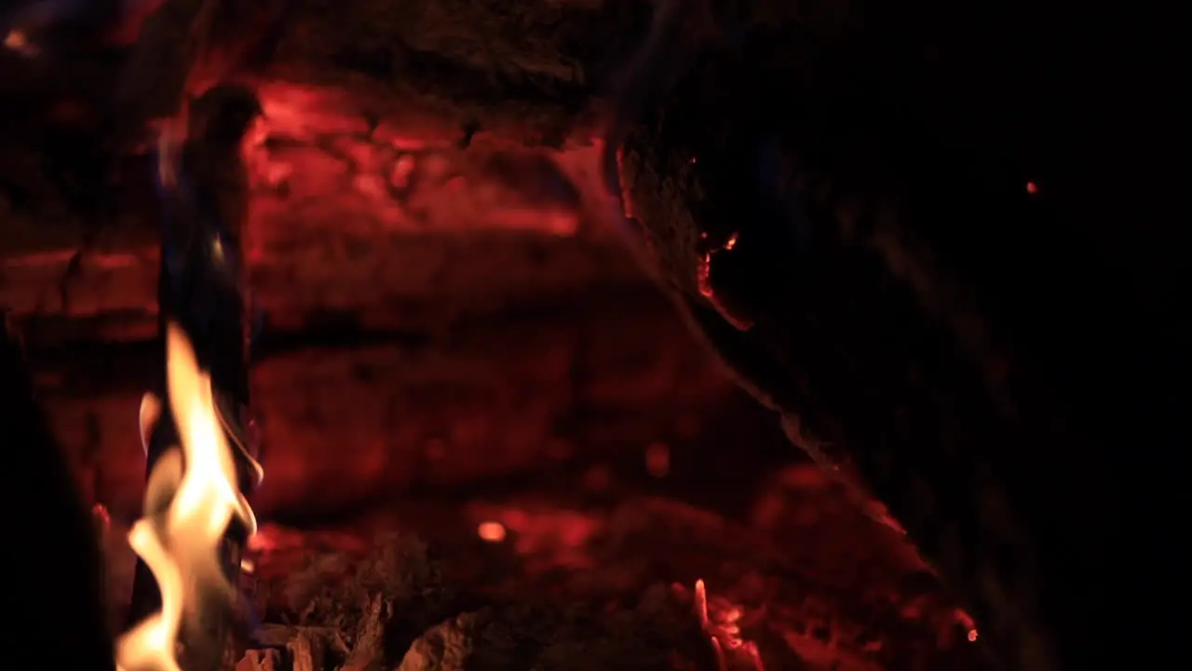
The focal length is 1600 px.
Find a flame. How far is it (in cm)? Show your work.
Pixel: (185, 514)
Endpoints: (166, 670), (180, 328)
Span in pixels = √((180 − 166)² + (670 − 328)²) = 342 px
Actual span ≈ 11.0 cm
Distance = focal length × actual span ÷ span in pixels = 1600 × 11.0 ÷ 342 = 51.5 cm
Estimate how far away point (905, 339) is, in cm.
46.1
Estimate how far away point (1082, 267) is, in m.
0.435
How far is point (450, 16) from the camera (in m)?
0.541
